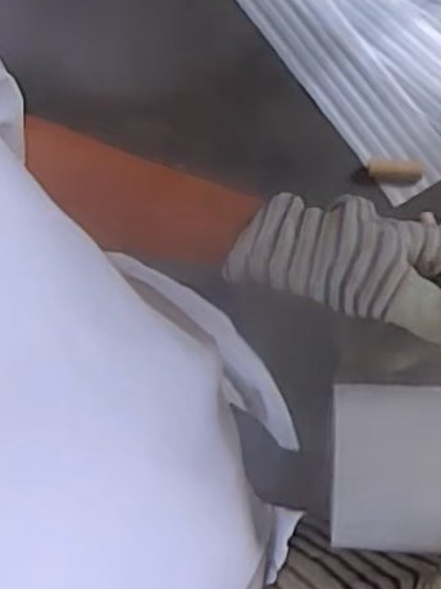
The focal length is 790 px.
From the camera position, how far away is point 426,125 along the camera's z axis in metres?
1.53

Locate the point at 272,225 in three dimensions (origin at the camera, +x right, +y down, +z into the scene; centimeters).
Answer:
(2.5, -3.4, 37.9)

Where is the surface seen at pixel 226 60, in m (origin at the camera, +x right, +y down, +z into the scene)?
(0.012, -0.503, 1.653)

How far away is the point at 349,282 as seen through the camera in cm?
36.2

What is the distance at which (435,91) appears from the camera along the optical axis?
1.53 m

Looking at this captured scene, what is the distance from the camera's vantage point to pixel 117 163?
0.41m

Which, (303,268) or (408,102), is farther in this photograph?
(408,102)

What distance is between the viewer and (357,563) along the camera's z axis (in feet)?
1.25

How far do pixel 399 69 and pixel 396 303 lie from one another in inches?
50.95

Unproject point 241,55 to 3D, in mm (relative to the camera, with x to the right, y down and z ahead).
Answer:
(45, -511, 1641)

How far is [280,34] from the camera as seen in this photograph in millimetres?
1596

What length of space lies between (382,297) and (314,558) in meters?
0.13

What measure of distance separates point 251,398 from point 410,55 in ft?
4.16

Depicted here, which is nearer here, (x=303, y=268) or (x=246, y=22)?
(x=303, y=268)

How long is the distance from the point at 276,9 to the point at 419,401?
1.37 metres

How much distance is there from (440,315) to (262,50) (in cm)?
135.9

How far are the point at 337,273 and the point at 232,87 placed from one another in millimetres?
1363

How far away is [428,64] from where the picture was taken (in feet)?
5.05

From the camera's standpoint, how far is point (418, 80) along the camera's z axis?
5.035 feet

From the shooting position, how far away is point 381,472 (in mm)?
351
